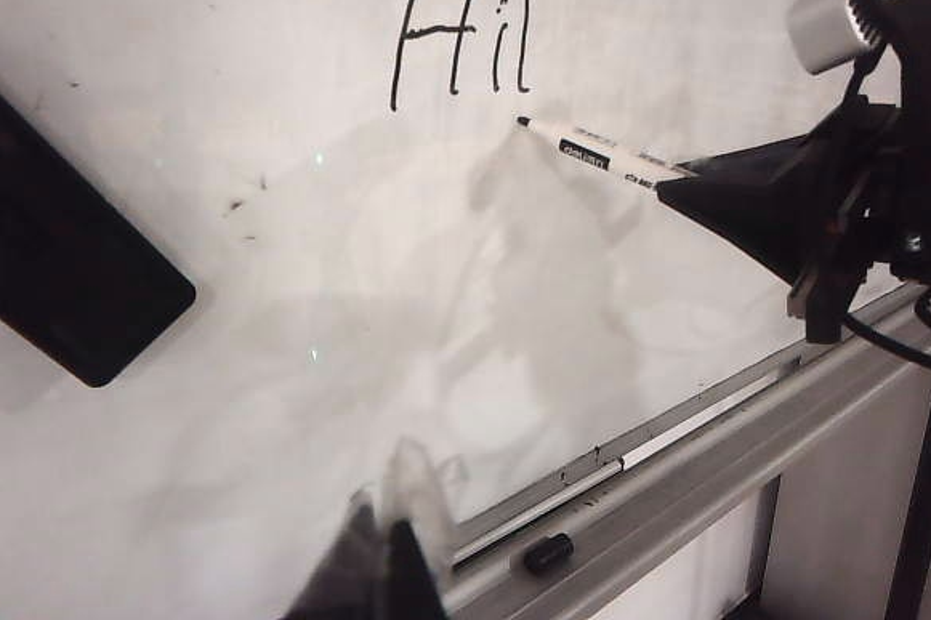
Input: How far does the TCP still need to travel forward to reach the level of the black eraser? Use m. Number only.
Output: 0.14
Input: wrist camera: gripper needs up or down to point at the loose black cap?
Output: down
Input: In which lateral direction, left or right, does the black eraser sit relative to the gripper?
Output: left
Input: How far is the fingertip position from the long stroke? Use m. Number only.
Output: 0.32
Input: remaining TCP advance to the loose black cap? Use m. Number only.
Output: 0.25
